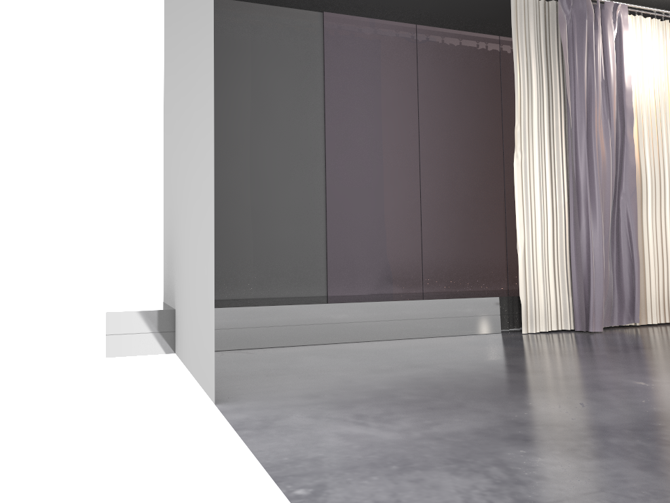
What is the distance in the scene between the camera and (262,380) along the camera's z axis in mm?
3126

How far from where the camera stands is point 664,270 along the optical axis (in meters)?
5.53

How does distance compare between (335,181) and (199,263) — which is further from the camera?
(335,181)

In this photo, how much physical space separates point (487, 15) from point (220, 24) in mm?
2582

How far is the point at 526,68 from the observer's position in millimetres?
5014

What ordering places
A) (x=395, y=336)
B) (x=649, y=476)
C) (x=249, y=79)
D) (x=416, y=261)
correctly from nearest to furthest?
(x=649, y=476) → (x=395, y=336) → (x=249, y=79) → (x=416, y=261)

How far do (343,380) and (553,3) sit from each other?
3953mm

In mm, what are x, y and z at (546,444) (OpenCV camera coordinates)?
(683, 619, 1971)

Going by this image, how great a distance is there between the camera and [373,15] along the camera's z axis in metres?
5.77

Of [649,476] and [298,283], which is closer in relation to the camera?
[649,476]

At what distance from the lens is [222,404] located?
8.50 feet

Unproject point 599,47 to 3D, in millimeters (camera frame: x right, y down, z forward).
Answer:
(2264, -1749, 5100)

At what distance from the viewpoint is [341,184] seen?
223 inches

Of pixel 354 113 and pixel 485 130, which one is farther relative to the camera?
pixel 485 130

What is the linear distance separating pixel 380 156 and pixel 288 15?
1.58m

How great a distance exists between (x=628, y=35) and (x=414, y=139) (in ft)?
6.85

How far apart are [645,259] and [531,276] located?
1272 millimetres

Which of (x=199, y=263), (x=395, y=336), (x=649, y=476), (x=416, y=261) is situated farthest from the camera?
(x=416, y=261)

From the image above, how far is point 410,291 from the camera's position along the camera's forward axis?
19.3 feet

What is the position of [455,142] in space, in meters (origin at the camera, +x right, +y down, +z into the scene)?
(1.23, -1.12, 6.12)

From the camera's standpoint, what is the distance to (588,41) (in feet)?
16.7

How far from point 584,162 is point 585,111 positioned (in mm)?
438

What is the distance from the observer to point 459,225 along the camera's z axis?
20.0 ft
